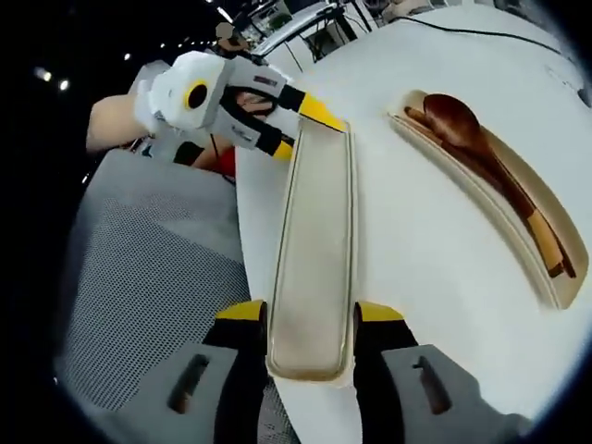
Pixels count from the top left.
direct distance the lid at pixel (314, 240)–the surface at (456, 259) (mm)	105
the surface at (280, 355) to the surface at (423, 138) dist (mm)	206
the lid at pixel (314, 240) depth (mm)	139
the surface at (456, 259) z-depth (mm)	105
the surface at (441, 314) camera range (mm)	96
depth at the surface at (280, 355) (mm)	104
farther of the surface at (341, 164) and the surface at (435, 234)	surface at (341, 164)
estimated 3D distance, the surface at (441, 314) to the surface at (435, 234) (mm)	59
